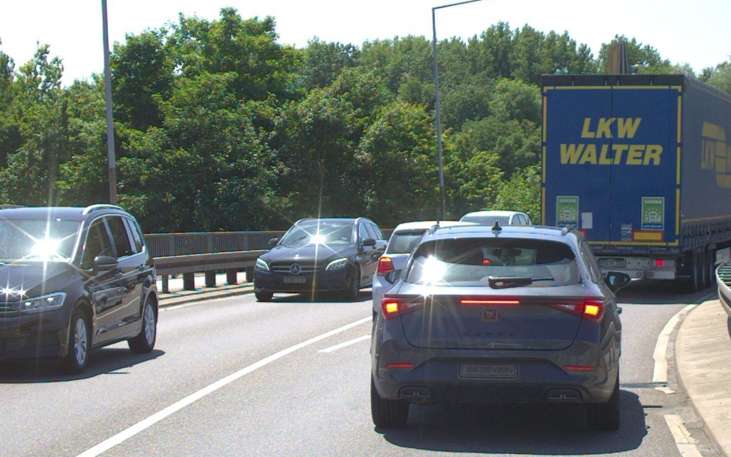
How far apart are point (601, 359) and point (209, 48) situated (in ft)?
187

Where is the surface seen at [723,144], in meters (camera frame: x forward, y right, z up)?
(36.28, 6.95, 1.63)

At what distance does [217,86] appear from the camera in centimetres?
6069

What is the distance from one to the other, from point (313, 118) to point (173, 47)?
5.93 metres

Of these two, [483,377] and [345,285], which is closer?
[483,377]

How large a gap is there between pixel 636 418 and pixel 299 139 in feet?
162

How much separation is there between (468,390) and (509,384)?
27cm

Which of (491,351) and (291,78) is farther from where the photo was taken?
(291,78)

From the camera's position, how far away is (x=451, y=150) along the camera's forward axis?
2622 inches

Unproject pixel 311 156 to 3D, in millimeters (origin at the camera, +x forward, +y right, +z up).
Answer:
(61945, -1789, 2375)

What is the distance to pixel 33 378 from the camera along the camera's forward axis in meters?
17.7

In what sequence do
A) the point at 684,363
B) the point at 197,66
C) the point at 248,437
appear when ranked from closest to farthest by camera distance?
the point at 248,437
the point at 684,363
the point at 197,66

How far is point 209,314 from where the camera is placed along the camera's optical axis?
28.8 metres

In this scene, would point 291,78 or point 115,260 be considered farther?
point 291,78

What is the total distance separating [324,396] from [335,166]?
4596 cm

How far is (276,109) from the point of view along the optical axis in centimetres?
6075

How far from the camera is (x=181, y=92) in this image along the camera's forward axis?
64011 millimetres

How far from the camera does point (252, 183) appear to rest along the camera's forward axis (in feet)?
199

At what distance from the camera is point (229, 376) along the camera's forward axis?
17743 mm

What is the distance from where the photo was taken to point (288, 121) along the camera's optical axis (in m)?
64.2

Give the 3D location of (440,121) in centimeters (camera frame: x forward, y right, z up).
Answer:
(6613, 266, 376)

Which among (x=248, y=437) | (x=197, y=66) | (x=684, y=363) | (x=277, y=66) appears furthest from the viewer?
(x=197, y=66)

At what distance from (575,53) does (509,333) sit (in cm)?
2256
